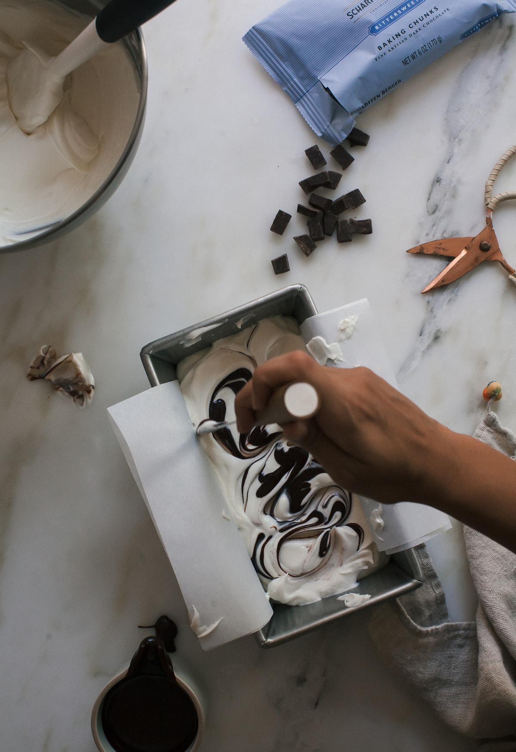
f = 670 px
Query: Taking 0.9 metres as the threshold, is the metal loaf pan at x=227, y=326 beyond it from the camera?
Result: no
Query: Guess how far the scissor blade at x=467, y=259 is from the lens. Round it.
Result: about 53 centimetres
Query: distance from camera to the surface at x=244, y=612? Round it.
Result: about 45 centimetres
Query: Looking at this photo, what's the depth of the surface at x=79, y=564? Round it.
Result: about 53 centimetres
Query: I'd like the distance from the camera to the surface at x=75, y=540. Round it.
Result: about 53 centimetres
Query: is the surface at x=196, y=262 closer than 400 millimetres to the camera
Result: no
